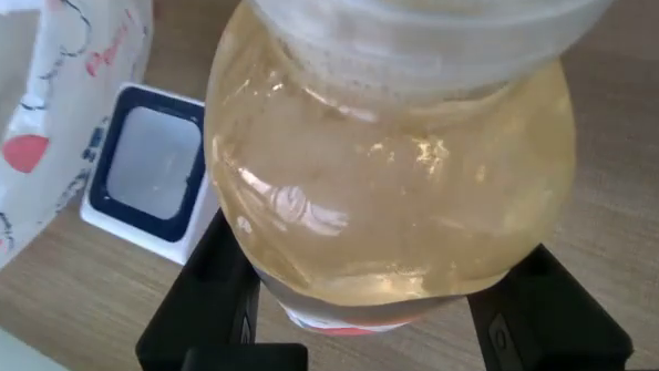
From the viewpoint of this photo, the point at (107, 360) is 0.254m away.
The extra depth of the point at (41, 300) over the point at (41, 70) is 0.060m.
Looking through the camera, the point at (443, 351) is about 0.223m away.
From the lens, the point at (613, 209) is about 0.229m away.
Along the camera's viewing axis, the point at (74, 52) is 0.234m out.
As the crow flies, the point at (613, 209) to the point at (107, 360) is 0.356m.
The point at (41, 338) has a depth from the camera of 0.267m.
